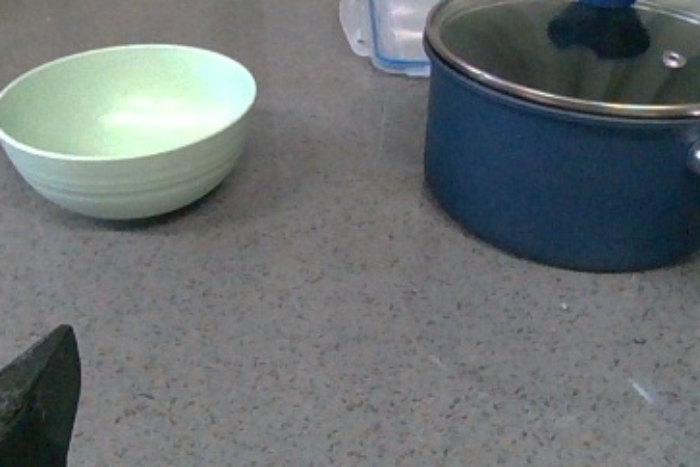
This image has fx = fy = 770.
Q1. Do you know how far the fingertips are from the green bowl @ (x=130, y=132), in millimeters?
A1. 368 mm

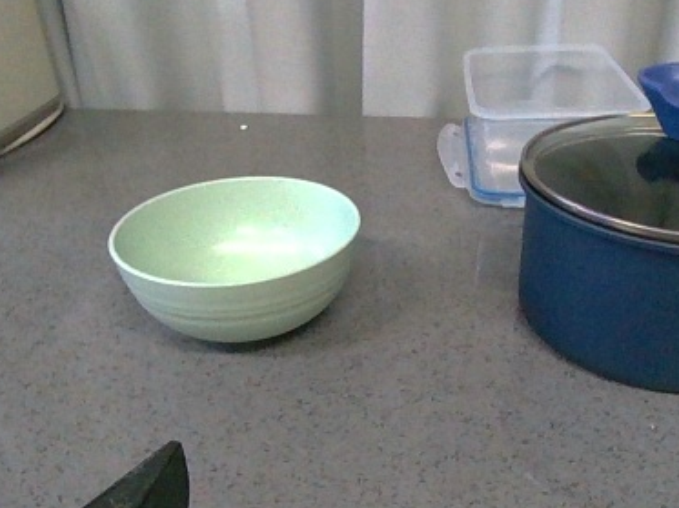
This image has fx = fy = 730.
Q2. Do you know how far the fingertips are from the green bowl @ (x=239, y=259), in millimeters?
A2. 366 mm

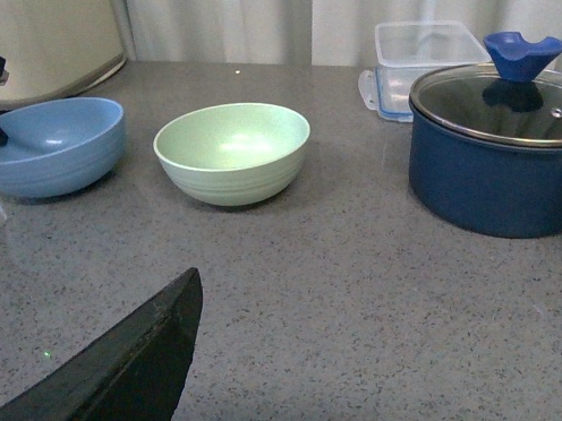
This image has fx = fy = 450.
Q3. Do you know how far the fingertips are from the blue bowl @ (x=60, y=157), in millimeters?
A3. 351 mm

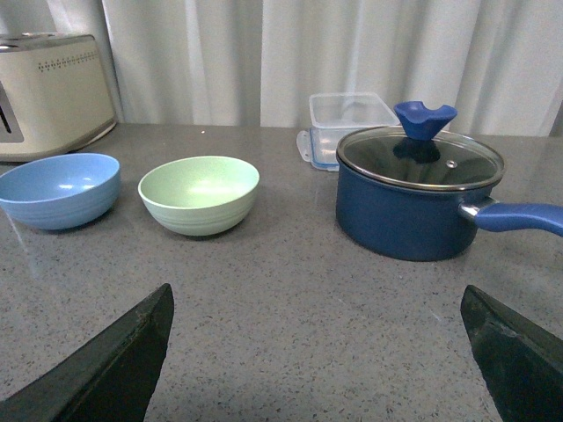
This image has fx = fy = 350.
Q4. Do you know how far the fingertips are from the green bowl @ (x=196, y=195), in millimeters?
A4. 365 mm

